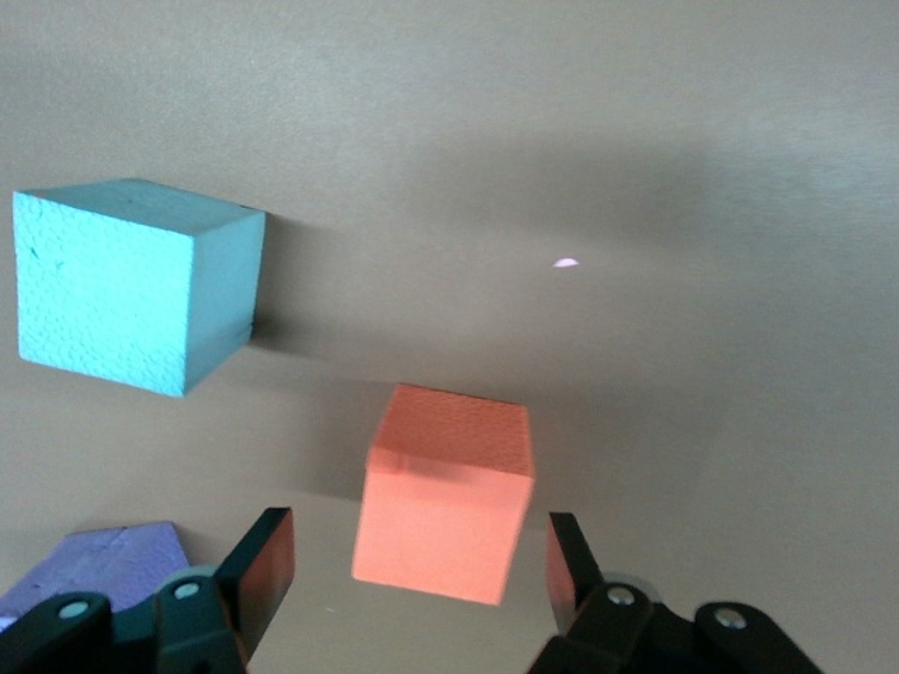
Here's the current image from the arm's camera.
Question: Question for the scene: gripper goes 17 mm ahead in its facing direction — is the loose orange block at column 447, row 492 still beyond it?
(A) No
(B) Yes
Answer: (B)

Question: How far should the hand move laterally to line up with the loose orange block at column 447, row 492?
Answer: right: 8 mm

